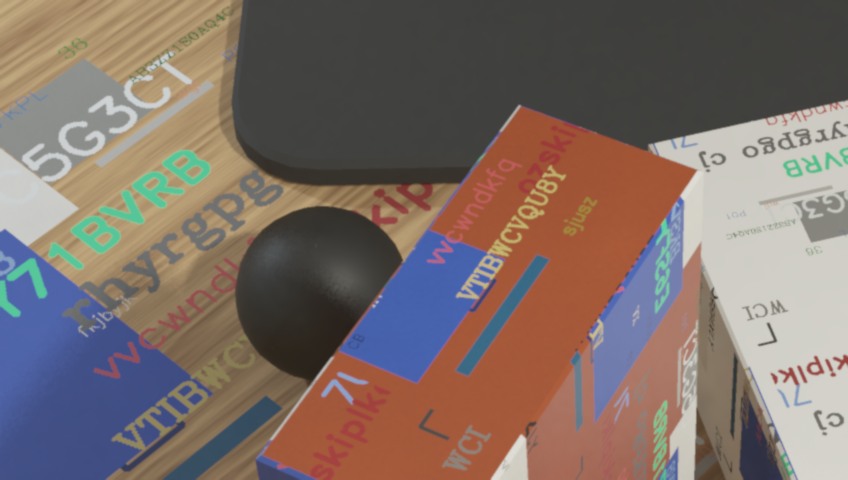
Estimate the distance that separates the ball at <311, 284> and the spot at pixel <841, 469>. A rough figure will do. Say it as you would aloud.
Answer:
fourteen centimetres
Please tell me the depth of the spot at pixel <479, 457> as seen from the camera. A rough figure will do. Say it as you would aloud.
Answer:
forty-one centimetres
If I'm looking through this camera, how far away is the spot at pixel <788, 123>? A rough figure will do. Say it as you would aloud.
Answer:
sixty centimetres
